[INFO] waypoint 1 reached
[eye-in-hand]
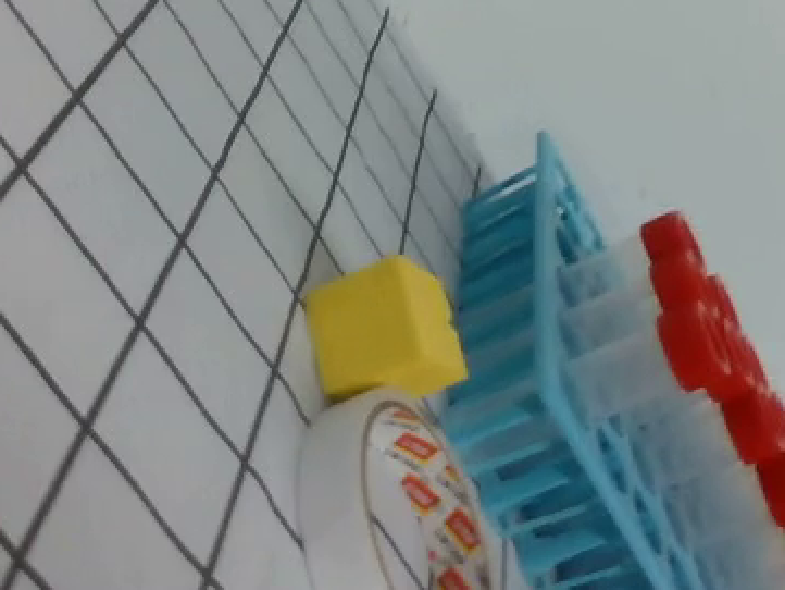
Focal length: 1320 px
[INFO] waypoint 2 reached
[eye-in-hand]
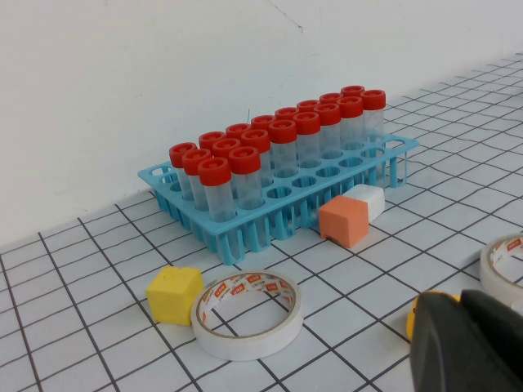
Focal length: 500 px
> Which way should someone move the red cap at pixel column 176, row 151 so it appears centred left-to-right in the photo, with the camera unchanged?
right
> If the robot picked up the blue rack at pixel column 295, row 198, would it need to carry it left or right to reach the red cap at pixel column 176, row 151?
left
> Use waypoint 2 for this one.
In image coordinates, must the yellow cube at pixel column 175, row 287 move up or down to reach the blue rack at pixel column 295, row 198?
up
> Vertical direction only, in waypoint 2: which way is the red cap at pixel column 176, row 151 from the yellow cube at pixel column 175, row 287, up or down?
up
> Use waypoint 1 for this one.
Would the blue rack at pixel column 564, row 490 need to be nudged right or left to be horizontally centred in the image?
left
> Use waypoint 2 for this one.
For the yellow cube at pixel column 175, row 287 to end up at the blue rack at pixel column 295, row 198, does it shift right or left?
right
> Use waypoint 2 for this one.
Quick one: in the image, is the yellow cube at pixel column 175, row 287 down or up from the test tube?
down
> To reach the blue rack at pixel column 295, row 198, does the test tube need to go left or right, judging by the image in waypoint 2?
right
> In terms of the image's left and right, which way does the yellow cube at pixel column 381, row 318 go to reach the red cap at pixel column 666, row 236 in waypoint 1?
right
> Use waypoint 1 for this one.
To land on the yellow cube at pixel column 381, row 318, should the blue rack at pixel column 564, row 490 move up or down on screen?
up
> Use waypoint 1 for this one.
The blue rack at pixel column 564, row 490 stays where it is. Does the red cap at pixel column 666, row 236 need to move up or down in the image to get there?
down
